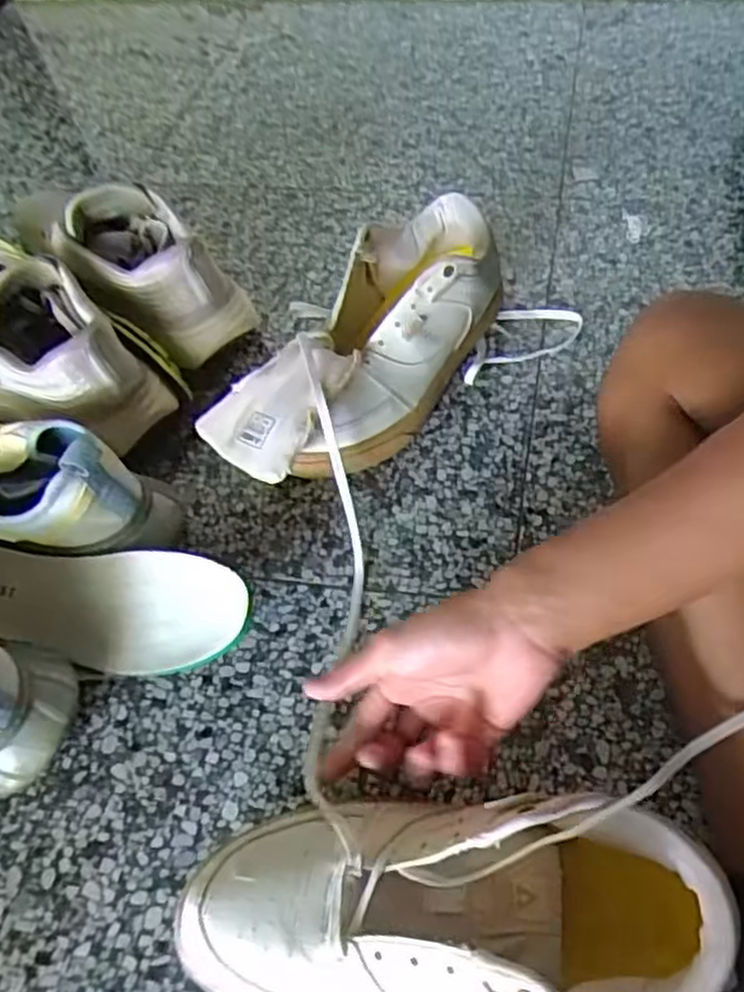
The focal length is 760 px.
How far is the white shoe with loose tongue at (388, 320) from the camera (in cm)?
64.5
